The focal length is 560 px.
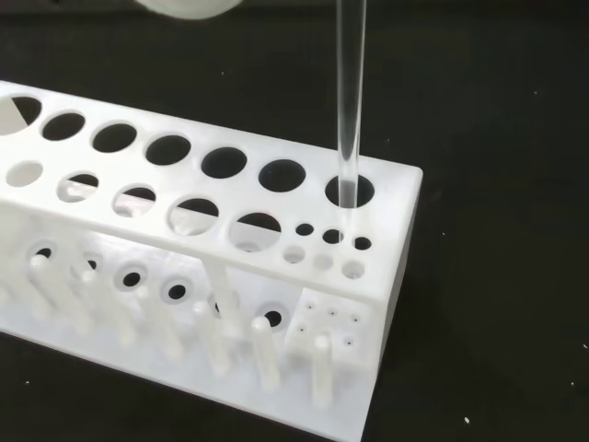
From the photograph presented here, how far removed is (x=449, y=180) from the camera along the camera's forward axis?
35.7 cm

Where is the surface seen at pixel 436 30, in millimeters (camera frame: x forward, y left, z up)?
(448, -110, 151)

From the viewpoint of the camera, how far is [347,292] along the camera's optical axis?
8.45 inches

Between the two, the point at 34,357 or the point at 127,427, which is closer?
the point at 127,427

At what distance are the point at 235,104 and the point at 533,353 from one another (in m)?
0.255

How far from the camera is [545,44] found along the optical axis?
1.412 ft

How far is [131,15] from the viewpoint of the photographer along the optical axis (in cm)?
48.0

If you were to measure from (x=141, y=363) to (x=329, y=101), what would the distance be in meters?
0.223

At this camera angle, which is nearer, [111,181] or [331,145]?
[111,181]

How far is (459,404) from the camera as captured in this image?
0.900 feet

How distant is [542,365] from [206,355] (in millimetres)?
169

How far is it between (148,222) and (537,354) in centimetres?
20.2

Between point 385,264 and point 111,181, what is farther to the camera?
point 111,181

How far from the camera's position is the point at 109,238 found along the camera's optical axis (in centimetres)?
33.8

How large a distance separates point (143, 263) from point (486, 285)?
0.639 ft

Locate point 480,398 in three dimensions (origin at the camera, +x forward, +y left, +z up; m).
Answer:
(0.276, -0.089, -0.086)

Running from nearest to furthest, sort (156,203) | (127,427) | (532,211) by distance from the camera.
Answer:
(156,203) → (127,427) → (532,211)

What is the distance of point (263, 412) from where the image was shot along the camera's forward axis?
272mm

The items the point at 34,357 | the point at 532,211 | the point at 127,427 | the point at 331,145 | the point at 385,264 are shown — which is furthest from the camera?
the point at 331,145

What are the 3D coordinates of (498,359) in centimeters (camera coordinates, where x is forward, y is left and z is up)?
(28.7, -10.2, -7.0)

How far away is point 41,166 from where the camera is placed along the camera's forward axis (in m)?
0.263

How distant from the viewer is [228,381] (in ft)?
0.922

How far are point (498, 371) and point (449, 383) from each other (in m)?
0.026
